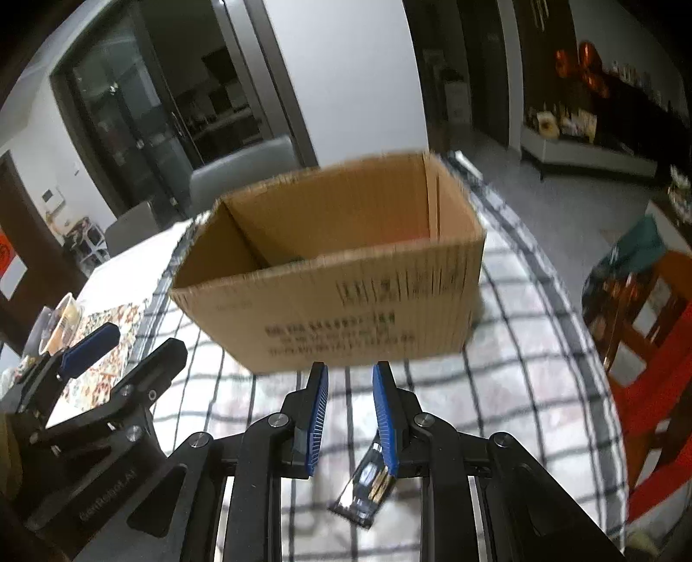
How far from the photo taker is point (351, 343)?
0.723ft

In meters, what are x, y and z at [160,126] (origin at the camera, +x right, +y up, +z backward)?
(-1.128, 1.025, -1.031)

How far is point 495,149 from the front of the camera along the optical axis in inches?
80.78

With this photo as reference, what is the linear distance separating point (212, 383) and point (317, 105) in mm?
1255

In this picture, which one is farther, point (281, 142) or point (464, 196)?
point (281, 142)

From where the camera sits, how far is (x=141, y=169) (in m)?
1.22

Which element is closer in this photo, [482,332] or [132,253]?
[482,332]

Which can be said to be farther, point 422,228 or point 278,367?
point 422,228

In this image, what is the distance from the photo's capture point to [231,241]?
0.28 meters

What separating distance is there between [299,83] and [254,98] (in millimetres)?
406

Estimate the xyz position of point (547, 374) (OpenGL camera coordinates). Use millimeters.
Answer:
(197, -76, -206)

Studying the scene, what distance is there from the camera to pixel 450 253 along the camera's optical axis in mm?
141

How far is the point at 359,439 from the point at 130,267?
80.1 cm

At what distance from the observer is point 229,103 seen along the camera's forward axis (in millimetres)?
2602

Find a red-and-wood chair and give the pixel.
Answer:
(649, 346)

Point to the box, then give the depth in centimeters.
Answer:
(328, 276), 15.6 centimeters

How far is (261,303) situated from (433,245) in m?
0.12

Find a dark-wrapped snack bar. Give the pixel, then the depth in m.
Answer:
(366,483), 0.187 m

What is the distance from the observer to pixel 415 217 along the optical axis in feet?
0.94

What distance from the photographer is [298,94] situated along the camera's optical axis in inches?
38.03
